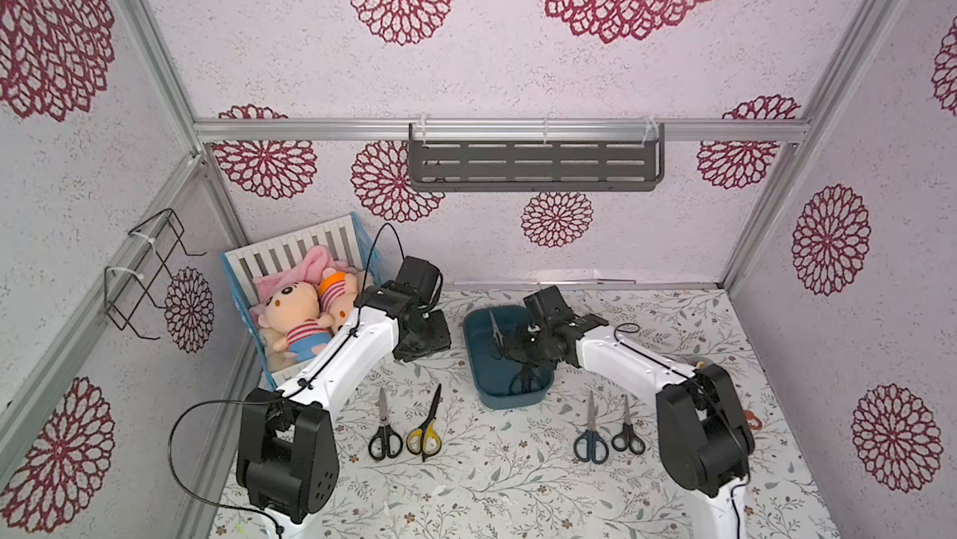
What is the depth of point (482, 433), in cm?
98.6
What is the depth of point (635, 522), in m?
0.871
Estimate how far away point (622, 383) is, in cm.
66.7
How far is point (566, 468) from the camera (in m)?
0.936
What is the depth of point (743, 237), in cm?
117.0
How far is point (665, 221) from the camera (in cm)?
117.1
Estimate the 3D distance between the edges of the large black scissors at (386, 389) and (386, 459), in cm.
15.4
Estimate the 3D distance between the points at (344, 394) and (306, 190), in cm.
67.6
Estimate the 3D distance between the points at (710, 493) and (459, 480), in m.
0.468
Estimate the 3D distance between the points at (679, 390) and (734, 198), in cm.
75.6
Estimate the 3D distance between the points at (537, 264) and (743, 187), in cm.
49.3
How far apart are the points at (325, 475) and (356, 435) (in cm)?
45.7
